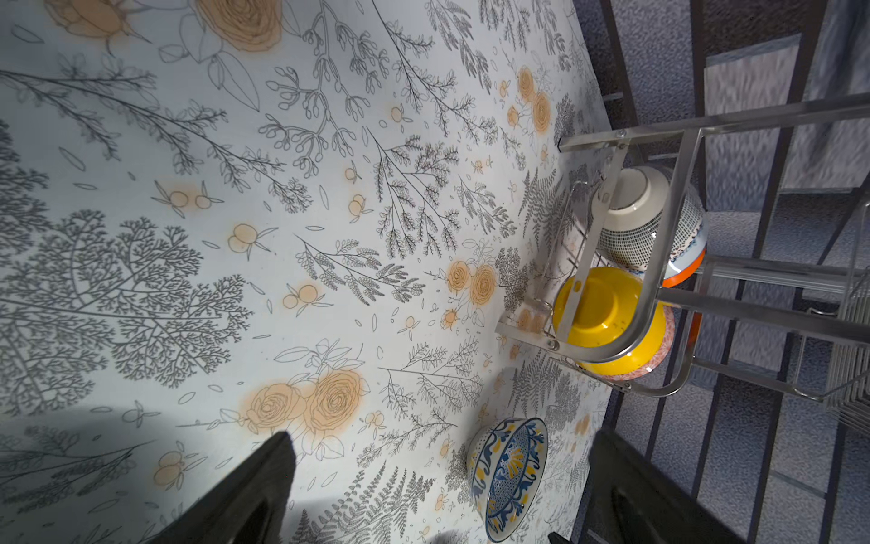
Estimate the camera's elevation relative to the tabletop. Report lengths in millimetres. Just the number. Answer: 190
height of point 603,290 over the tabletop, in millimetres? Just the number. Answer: 94
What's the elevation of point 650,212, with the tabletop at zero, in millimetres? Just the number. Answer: 112
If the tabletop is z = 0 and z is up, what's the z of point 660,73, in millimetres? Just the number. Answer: 65
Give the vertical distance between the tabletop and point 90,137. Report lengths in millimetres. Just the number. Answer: 0
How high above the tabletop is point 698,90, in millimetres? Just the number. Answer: 103
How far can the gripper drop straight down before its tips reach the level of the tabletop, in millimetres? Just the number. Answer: 132
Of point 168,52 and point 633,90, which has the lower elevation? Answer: point 168,52
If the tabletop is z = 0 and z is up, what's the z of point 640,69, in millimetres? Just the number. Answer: 43
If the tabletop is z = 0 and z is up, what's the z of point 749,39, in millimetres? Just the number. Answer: 150
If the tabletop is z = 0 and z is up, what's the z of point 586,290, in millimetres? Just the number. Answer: 78
